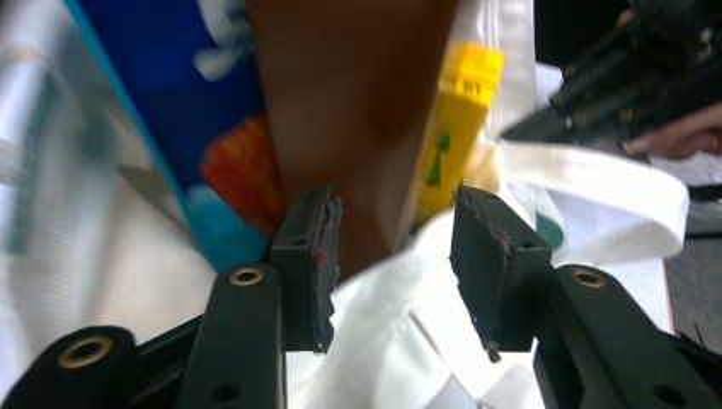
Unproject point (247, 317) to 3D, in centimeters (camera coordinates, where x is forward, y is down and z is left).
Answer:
(6.1, 1.9, 1.8)

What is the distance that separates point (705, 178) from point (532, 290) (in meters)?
1.467

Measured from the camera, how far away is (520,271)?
73mm

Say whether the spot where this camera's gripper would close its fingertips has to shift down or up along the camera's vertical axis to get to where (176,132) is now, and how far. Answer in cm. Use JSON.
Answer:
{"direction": "up", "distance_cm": 2.9}

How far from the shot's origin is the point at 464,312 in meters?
0.140

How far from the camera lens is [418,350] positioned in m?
0.129

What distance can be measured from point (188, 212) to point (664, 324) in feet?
0.860

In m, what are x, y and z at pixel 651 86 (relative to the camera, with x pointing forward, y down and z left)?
(0.201, -0.065, -0.161)

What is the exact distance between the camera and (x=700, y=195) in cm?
101.2

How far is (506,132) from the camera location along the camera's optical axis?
237 mm

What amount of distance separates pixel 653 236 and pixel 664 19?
11.3cm

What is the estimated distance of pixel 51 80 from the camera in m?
0.089

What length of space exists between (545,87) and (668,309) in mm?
193

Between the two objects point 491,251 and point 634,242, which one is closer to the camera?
point 491,251

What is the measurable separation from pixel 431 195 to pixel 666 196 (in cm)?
10.7

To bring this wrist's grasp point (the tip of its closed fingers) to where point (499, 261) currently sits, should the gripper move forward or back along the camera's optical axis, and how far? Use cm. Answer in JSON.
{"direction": "back", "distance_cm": 3.7}

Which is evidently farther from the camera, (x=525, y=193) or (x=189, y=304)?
(x=525, y=193)

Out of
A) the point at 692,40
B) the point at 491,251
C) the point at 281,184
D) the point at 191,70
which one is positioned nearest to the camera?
the point at 491,251

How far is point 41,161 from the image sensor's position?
91 millimetres

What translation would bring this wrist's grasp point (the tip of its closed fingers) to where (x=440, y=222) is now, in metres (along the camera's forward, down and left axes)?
(0.041, 0.001, -0.023)

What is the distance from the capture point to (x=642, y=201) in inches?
6.64

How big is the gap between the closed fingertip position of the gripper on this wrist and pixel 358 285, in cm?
3.4

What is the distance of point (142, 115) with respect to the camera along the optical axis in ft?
0.333

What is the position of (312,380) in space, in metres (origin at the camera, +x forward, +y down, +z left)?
(0.119, 0.057, 0.015)

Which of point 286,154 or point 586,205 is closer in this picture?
point 286,154

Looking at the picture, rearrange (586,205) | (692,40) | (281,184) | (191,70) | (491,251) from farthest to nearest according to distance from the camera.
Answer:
(586,205), (692,40), (281,184), (191,70), (491,251)

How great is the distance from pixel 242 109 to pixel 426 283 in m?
0.093
